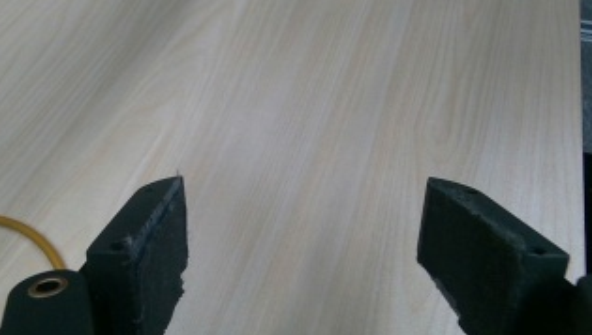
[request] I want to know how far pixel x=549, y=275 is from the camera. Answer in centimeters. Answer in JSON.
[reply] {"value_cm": 7.1}
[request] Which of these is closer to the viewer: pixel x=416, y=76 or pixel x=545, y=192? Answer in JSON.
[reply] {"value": "pixel x=545, y=192"}
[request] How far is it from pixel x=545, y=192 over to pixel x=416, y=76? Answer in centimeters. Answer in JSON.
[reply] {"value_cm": 10.0}
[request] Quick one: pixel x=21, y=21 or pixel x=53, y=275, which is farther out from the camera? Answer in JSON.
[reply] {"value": "pixel x=21, y=21"}
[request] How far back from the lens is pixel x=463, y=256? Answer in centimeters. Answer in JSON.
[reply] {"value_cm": 8.8}
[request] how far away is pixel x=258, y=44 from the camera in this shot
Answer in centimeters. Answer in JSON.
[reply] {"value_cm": 28.7}
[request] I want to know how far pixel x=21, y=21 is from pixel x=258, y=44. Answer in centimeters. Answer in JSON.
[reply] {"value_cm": 19.9}
